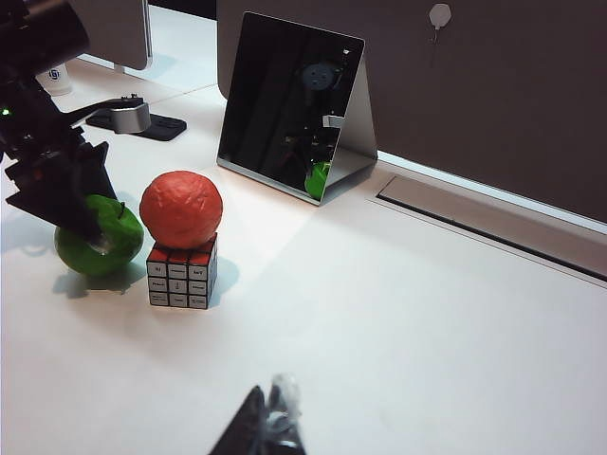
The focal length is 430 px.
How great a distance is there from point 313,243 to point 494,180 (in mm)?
351

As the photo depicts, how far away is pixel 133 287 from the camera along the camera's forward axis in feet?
1.49

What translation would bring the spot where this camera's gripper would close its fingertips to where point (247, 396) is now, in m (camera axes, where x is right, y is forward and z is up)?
(-0.043, 0.269, -0.107)

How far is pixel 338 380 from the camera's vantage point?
15.30 inches

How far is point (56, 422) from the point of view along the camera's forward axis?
0.33 meters

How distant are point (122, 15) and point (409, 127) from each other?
66.3cm

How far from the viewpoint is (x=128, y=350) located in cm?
38.9

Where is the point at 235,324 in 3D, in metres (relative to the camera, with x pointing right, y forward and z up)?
(-0.073, 0.428, -0.098)

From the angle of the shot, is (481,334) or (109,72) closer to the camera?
(481,334)

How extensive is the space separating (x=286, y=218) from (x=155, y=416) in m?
0.32

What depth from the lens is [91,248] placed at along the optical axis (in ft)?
1.35

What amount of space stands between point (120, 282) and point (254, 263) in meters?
0.14

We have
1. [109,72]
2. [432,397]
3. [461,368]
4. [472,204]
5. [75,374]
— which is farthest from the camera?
[109,72]

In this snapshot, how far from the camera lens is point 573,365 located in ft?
1.44

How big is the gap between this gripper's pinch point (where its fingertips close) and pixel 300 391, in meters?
0.30

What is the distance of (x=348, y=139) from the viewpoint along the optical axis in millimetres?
765

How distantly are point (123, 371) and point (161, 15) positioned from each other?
1.59 m

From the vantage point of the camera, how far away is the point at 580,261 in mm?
600

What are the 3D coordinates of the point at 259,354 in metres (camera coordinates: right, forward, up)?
(-0.046, 0.402, -0.119)

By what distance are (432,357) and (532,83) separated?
1.416 ft

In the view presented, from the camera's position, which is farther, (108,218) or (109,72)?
(109,72)

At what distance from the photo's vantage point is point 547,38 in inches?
22.89

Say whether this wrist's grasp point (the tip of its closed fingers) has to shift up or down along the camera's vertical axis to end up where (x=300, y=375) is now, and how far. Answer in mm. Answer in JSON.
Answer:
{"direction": "down", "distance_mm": 97}

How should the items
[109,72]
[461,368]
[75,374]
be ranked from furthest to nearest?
[109,72]
[461,368]
[75,374]

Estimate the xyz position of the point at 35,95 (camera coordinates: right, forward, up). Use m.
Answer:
(-0.238, 0.376, 0.114)

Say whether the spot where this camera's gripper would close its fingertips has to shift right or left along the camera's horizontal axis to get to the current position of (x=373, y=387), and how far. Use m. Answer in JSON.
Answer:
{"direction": "right", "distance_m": 0.066}

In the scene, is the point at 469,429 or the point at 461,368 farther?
the point at 461,368
